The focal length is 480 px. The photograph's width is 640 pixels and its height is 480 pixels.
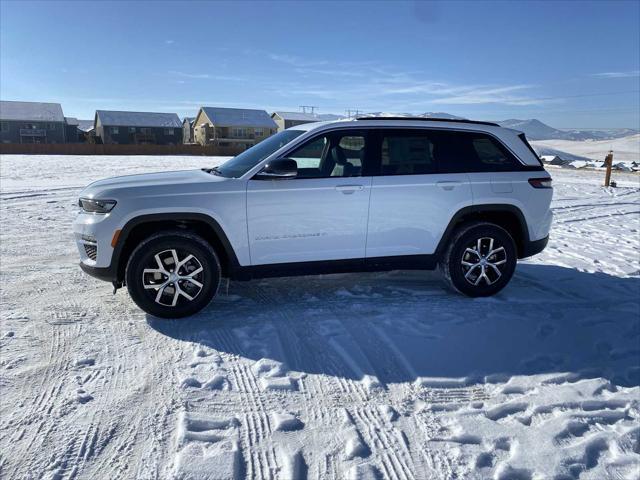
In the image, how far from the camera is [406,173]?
4875 millimetres

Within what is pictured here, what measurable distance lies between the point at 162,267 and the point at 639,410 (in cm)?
390

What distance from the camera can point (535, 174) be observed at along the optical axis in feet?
17.0

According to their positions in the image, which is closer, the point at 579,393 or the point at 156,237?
the point at 579,393

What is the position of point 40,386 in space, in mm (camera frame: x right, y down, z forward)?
(-1956, 1025, 3344)

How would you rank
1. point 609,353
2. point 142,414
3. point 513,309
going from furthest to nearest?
point 513,309, point 609,353, point 142,414

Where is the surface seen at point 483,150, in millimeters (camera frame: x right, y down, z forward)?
(1759, -963, 5141)

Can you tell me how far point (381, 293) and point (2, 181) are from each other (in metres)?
17.0

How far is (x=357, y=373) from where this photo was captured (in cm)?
362

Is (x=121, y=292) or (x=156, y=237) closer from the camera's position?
(x=156, y=237)

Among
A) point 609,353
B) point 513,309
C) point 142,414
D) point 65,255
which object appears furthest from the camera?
point 65,255

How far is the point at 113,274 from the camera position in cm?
435

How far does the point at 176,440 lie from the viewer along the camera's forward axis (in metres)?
2.79

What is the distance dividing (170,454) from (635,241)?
839 cm

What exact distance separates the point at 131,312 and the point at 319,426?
2562 millimetres

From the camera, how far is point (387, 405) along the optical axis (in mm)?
3219

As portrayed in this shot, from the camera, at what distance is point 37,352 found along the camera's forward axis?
12.6 feet

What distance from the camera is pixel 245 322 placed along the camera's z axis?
446cm

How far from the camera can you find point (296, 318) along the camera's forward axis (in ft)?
15.0

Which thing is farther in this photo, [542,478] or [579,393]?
[579,393]

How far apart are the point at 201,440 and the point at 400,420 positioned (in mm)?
1238

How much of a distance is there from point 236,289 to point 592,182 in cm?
1857

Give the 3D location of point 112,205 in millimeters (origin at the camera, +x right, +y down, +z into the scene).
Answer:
(-1851, -308, 4262)
